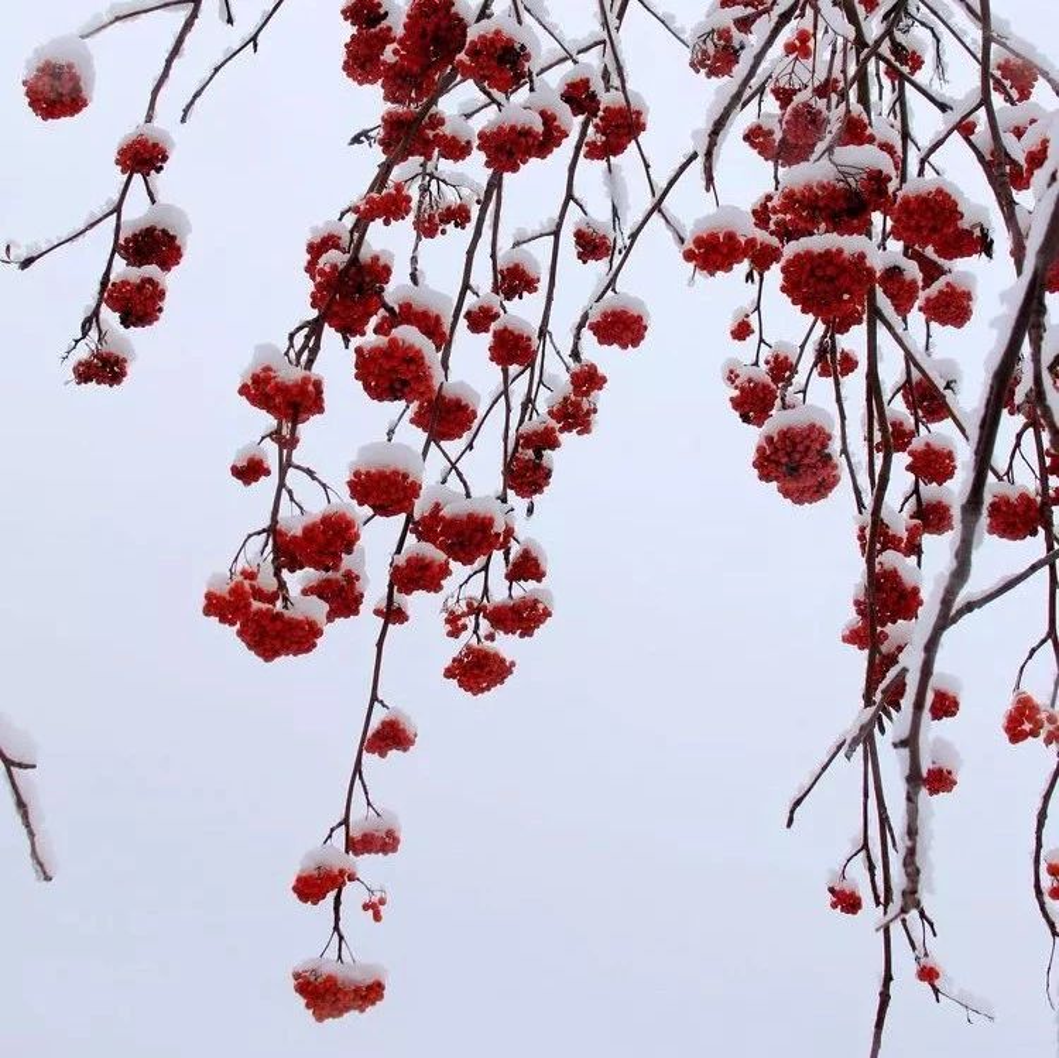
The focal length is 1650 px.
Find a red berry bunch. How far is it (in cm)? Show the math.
Position in the image: (829, 278)
Edge pixels: (790, 245), (863, 308)
Span in the image = sqrt((863 - 790)^2 + (308 - 245)^2) = 96 px
Real span ≈ 9.5 cm
Depth = focal length * real span / span in the image = 1650 * 9.5 / 96 = 163.3 cm
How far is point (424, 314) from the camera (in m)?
1.85
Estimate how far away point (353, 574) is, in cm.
197.3
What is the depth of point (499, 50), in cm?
186.1
